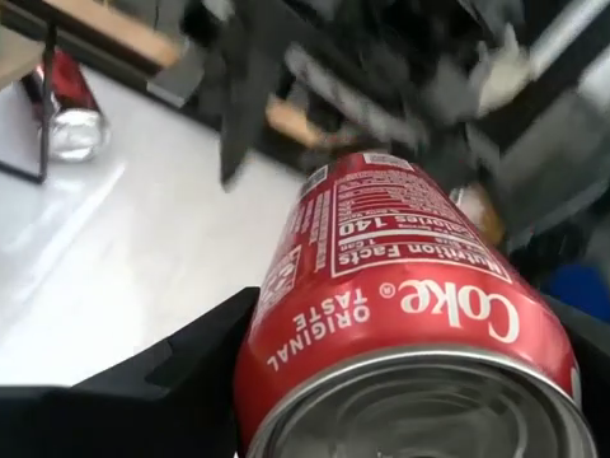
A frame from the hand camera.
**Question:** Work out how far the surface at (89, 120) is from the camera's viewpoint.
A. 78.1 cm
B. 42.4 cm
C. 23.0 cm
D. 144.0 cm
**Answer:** B.

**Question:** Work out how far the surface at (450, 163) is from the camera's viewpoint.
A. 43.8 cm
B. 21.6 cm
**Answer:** B.

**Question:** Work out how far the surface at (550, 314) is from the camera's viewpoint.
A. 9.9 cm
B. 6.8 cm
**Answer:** B.

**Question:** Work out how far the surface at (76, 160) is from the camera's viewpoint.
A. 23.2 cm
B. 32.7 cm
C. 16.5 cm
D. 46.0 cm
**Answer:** D.

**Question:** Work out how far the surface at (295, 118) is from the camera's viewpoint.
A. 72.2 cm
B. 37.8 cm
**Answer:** A.

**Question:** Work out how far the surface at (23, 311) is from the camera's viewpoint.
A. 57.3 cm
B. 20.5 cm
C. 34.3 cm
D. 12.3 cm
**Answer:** C.

